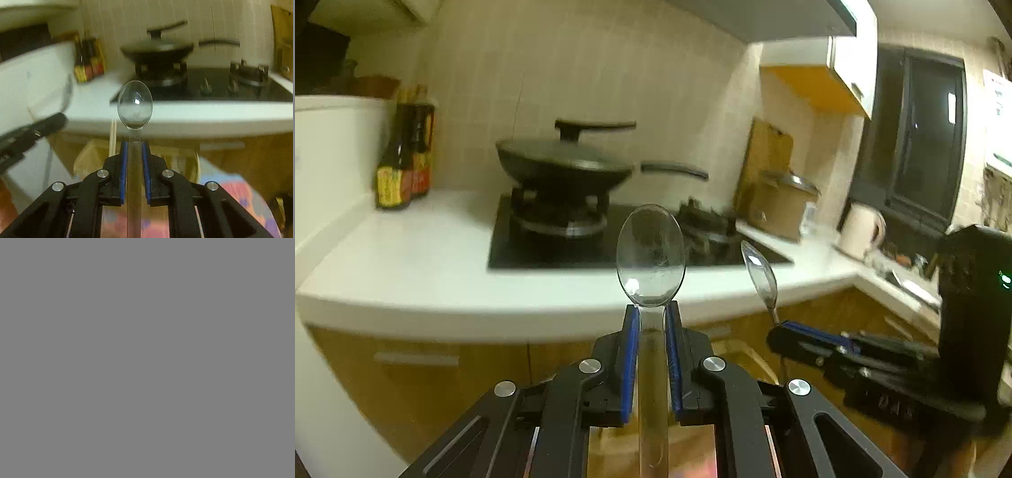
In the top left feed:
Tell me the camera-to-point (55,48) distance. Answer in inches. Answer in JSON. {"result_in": 22.2}
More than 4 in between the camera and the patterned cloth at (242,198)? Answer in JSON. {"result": true}
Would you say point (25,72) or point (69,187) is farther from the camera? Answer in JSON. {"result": "point (25,72)"}
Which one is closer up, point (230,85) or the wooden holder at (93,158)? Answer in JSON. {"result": "wooden holder at (93,158)"}
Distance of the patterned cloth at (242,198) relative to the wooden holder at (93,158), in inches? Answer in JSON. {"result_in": 13.2}
